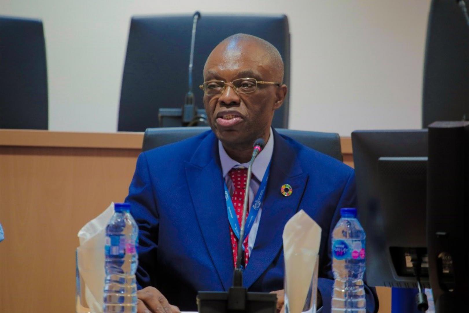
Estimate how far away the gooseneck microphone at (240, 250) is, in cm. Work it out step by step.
Edge pixels: (258, 138), (235, 286)
Real span across the line of sight ≈ 33.8 cm
Span in pixels = √((258 - 235)² + (286 - 138)²) = 150 px
Focal length ≈ 2010 px
Distance = focal length · real span / span in pixels = 2010 · 33.8 / 150 = 452.9 cm
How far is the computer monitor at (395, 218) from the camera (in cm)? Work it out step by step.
Edge pixels: (389, 129), (391, 286)
Real span across the line of sight ≈ 35.8 cm
Span in pixels = √((391 - 389)² + (286 - 129)²) = 157 px
Distance = focal length · real span / span in pixels = 2010 · 35.8 / 157 = 458.3 cm
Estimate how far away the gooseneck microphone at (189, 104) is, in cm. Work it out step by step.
Edge pixels: (194, 12), (194, 126)
Real span across the line of sight ≈ 32.2 cm
Span in pixels = 126 - 12 = 114 px
Distance = focal length · real span / span in pixels = 2010 · 32.2 / 114 = 567.7 cm
